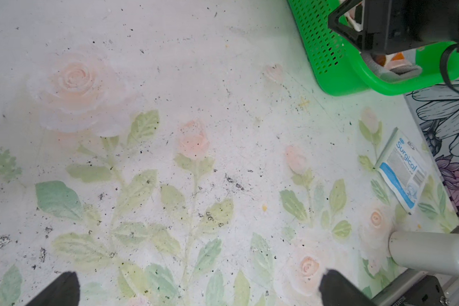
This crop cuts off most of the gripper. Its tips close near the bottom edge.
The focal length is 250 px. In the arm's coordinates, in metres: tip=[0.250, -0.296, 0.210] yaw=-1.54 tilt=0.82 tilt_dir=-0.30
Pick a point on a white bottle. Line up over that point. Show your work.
White bottle: at (451, 254)
Going straight down, the gripper lands at: (138, 249)
Offset right in the picture ≈ 0.378 m
Offset up in the picture ≈ -0.012 m
Picture right, in the arm's axes = (cos(yaw), sin(yaw)) = (cos(-1.54), sin(-1.54)) = (0.031, -1.000)
Picture up, in the arm's axes = (-sin(yaw), cos(yaw)) = (1.000, 0.031)
Move = offset right × picture right + offset up × picture up = 0.378 × (0.031, -1.000) + (-0.012) × (1.000, 0.031) = (0.000, -0.378) m
New position = tip + move = (0.250, -0.296) + (0.000, -0.378) = (0.250, -0.674) m
Length of the move = √(0.000² + (-0.378)²) = 0.378 m
Lined up to begin with (within 0.02 m)? 0.378 ≥ 0.02, so no
